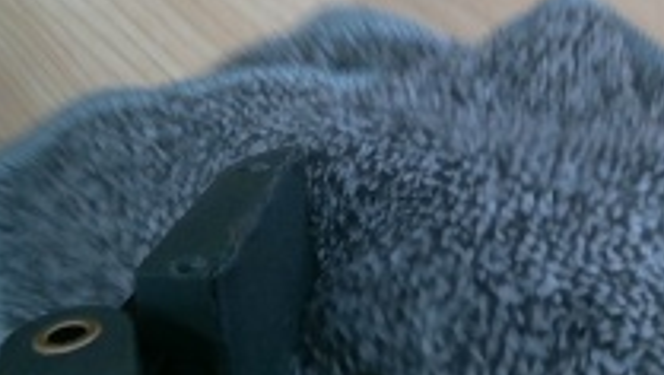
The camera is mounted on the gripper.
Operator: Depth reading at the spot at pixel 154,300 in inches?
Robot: ~2.8 inches
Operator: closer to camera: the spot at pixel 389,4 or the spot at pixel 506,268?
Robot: the spot at pixel 506,268
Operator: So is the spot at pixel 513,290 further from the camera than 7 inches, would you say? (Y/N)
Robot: N
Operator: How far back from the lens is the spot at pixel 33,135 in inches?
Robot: ~6.7 inches
